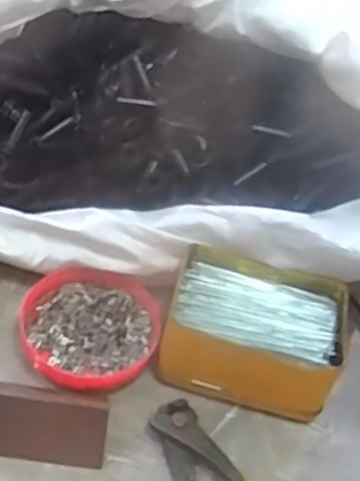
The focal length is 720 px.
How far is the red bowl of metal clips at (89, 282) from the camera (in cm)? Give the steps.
Endpoints: (18, 331), (161, 331)
Real size ~ 9.6 cm
Apparent size = 161 - 18 = 143 px
Distance from the camera = focal length * real size / apparent size = 720 * 9.6 / 143 = 48.3 cm
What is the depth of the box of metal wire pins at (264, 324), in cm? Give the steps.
Endpoints: (167, 312), (345, 358)
Real size ~ 12.1 cm
Apparent size = sqrt((345 - 167)**2 + (358 - 312)**2) = 184 px
Distance from the camera = focal length * real size / apparent size = 720 * 12.1 / 184 = 47.3 cm
